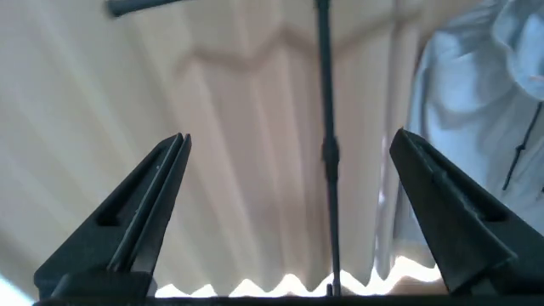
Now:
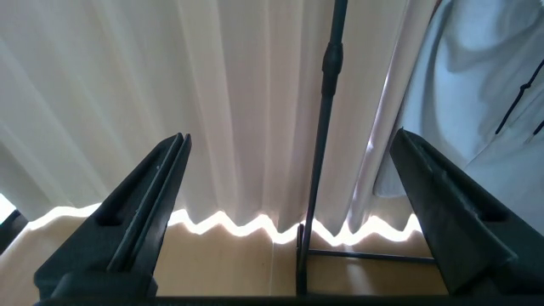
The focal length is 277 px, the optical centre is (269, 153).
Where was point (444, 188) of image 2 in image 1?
on the gripper
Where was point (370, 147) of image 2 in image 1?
[382, 199]
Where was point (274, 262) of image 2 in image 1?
out of view
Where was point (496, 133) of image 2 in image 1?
[504, 189]
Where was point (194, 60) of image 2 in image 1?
[198, 154]
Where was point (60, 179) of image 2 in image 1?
hidden
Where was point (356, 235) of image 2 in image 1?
[387, 282]
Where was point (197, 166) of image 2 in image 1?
[216, 243]
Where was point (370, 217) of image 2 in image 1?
[396, 259]
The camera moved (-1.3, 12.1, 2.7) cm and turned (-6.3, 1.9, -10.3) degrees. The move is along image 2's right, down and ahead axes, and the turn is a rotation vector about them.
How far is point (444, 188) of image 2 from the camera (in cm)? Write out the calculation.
Same point in image 1: it moves with the camera, so can't triangulate
Depth by eye ≈ 11.4 cm
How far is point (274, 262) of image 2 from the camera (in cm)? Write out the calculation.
Same point in image 1: out of view, so can't triangulate
Depth by eye ≈ 104.6 cm
